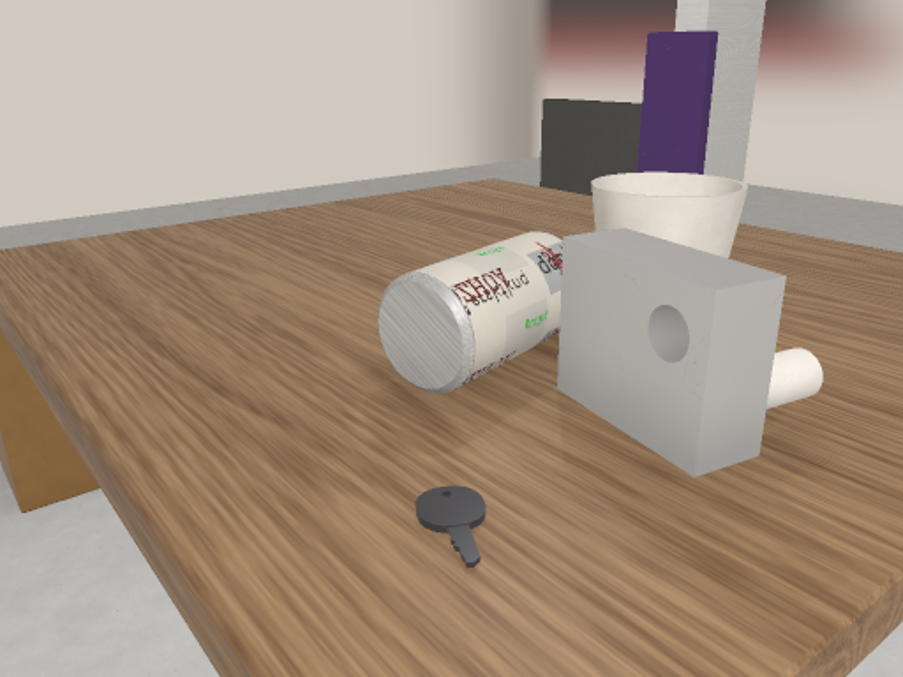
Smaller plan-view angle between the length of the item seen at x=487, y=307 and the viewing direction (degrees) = 39
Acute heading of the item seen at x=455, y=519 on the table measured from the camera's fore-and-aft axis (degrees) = 11
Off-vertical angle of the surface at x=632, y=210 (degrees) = 8
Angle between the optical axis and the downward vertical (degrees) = 69
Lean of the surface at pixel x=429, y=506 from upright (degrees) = 90
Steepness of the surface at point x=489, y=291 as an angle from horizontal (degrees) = 48
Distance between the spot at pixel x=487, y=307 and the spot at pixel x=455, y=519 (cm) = 12.8
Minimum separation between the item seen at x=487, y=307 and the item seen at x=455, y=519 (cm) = 8.2
